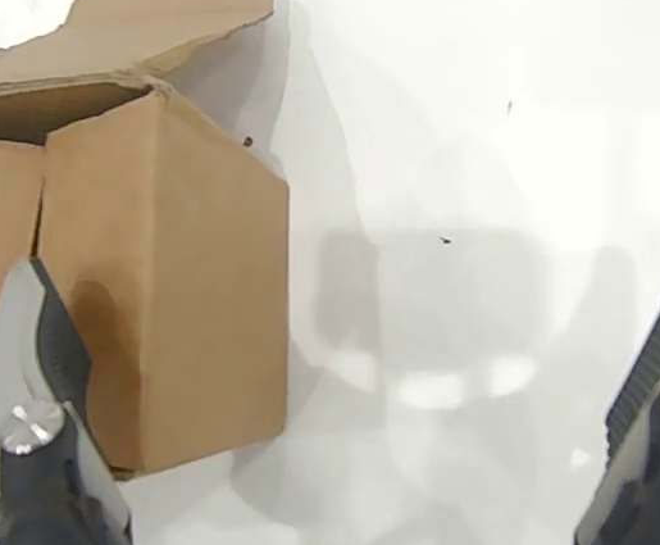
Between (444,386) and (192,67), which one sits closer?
(444,386)

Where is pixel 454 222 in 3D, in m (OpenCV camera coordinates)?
(0.040, -0.015, 0.188)

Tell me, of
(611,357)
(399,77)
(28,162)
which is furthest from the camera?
(399,77)

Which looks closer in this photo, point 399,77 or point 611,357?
point 611,357

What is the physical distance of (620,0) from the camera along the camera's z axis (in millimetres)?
189

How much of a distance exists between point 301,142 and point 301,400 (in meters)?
0.08

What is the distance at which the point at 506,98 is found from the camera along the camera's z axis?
7.53 inches

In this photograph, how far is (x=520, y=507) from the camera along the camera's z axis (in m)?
0.17

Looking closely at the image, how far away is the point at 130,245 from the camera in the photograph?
13.2cm

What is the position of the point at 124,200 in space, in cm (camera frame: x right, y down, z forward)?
(-4.3, -1.6, 13.4)

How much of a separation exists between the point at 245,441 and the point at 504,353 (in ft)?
0.25

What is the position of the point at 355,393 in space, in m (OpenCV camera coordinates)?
(0.010, 0.036, 0.186)

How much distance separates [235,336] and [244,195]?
3.9cm

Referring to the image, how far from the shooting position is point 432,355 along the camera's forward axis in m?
0.18

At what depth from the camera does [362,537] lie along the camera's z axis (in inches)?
7.08

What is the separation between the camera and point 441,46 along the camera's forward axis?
199mm

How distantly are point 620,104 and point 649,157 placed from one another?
19 mm

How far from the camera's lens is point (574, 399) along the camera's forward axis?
0.567ft

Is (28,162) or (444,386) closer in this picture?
(28,162)

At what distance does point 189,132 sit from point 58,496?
0.299 ft

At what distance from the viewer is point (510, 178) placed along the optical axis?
18.7cm

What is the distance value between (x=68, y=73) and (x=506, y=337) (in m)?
0.14

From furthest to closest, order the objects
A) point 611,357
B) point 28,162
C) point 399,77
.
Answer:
point 399,77, point 611,357, point 28,162
